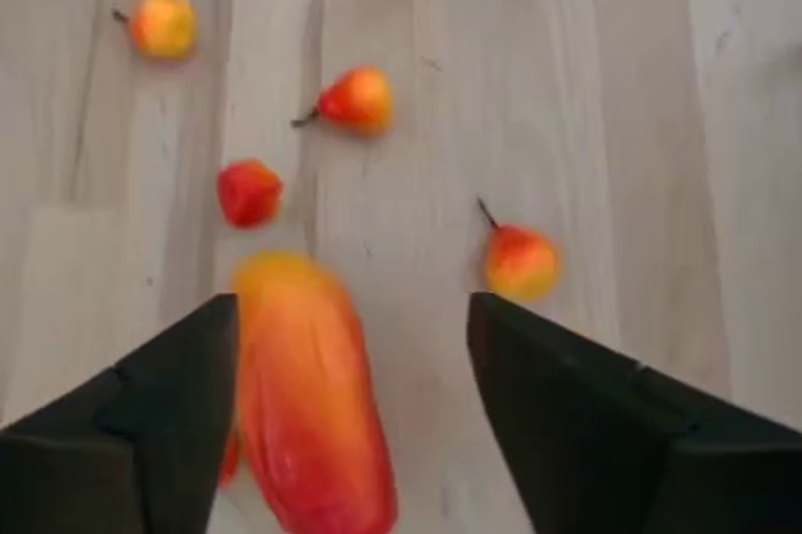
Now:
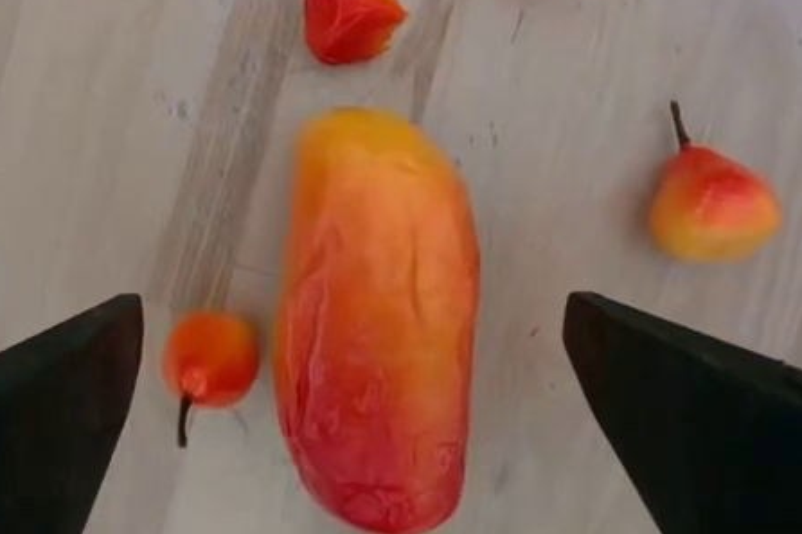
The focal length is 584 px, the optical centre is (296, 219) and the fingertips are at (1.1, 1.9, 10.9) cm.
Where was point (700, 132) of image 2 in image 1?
[502, 213]
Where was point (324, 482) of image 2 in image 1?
[292, 516]
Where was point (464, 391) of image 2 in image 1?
[374, 427]
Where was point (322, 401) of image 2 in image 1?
[278, 456]
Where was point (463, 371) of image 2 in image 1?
[368, 413]
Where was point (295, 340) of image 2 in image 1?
[252, 419]
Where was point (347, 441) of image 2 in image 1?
[300, 480]
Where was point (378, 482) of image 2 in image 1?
[328, 505]
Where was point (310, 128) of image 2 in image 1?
[238, 274]
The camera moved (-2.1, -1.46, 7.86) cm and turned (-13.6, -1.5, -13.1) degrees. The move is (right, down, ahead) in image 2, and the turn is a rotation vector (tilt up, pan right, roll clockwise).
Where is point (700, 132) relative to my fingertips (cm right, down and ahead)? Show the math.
Match in image 1: (502, 213)
Lens distortion: small
Without the rotation = (502, 213) rotated by (13.6, 1.5, 13.1) degrees = (536, 123)
Parallax in x = 536 - 700 = -164 px
Pixels from centre = 536 - 296 = 240 px
Depth = (focal length * move right - pixels from centre * move ahead) / parallax = (584 * (-2.1) - 240 * 7.86) / (-164) = (-1226.4 - 1886.4) / (-164) = -3112.8 / (-164) = 19.0 cm
Right of the camera ≈ 13.3 cm
Down from the camera ≈ -2.9 cm
Offset = (right, down, depth) - fingertips = (13.3, -2.9, 19.0) - (1.1, 1.9, 10.9) = (12.2, -4.8, 8.1) cm
Is that point where the fingertips would close? no
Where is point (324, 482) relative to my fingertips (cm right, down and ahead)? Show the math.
Match in image 1: (292, 516)
Lens distortion: small
Without the rotation = (292, 516) rotated by (13.6, 1.5, 13.1) degrees = (260, 352)
Parallax in y = 352 - 482 = -130 px
Pixels from centre = 352 - 219 = 133 px
Depth = (focal length * move down - pixels from centre * move ahead) / parallax = (584 * (-1.46) - 133 * 7.86) / (-130) = (-852.64 - 1045.38) / (-130) = -1898.02 / (-130) = 14.6 cm
Right of the camera = (x - centre x) * depth / focal length = (324 - 296) * 14.6 / 584 = 0.7 cm
Down from the camera = (y - centre y) * depth / focal length = (482 - 219) * 14.6 / 584 = 6.6 cm
Offset = (right, down, depth) - fingertips = (0.7, 6.6, 14.6) - (1.1, 1.9, 10.9) = (-0.4, 4.7, 3.7) cm
Is that point where the fingertips would close? no
